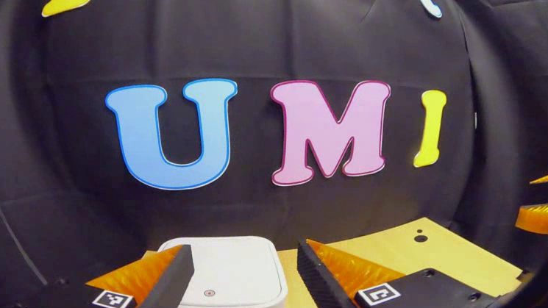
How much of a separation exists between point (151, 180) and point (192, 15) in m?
0.499

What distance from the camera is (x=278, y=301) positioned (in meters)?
0.263

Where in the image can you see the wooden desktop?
(432, 259)

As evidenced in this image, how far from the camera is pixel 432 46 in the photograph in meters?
0.656

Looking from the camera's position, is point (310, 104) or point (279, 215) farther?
point (279, 215)

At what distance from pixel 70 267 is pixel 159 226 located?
43.2cm

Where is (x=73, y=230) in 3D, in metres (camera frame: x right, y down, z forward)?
(-0.634, 0.317, 0.528)

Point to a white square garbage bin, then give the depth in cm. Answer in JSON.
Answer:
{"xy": [230, 292], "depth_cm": 27.0}

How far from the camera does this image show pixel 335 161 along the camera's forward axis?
65.7 cm

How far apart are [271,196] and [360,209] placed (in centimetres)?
33.2

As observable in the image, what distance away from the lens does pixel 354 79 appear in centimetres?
60.9

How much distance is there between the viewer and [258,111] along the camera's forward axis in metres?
0.572

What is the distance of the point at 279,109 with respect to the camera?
0.583 m

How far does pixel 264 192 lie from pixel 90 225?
23.22 inches

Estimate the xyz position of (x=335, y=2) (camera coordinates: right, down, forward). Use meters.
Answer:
(0.201, -0.490, 0.538)

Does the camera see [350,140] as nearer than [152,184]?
No

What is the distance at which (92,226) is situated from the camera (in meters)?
0.571

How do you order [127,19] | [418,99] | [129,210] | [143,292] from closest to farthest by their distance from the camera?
[143,292] → [127,19] → [129,210] → [418,99]

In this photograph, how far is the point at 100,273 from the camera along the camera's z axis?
598 mm
